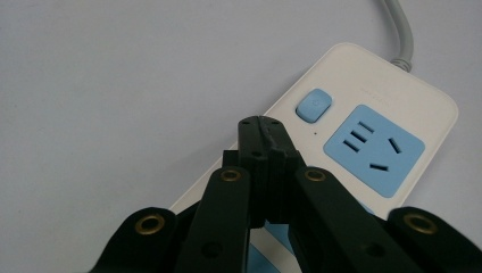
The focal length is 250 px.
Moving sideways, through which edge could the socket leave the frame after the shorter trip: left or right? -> right
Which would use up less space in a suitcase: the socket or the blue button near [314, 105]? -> the blue button
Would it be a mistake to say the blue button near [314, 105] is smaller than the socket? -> no
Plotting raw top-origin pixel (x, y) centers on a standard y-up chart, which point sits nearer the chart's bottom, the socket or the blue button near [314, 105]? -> the blue button
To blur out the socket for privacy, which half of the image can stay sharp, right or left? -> left
